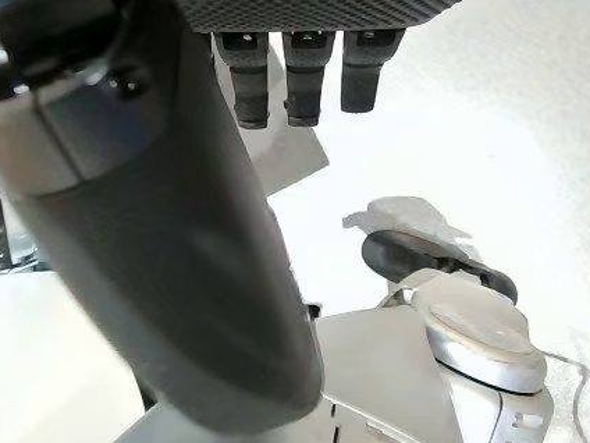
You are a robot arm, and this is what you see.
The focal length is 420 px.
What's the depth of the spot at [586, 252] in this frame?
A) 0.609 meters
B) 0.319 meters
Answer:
A
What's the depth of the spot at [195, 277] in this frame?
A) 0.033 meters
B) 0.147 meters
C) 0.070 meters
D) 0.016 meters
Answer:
C
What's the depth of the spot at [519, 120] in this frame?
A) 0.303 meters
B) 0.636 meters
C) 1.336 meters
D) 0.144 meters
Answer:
B
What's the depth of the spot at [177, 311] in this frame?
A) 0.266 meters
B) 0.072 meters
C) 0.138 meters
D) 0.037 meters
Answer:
B
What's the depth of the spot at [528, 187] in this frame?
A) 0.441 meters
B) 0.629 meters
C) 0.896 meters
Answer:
B
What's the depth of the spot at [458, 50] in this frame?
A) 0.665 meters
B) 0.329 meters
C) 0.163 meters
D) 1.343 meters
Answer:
A
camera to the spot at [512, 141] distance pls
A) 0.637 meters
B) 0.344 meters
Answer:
A
